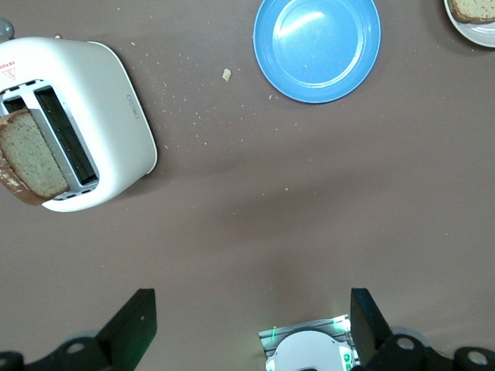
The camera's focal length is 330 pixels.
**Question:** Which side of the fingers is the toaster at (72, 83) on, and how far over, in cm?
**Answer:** Left by 23.8 cm

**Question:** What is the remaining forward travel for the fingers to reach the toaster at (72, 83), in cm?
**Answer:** Around 24.9 cm

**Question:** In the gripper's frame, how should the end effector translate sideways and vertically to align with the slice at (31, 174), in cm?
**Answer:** Left by 27.2 cm, then up by 3.8 cm

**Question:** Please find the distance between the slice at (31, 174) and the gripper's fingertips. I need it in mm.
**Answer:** Around 350 mm

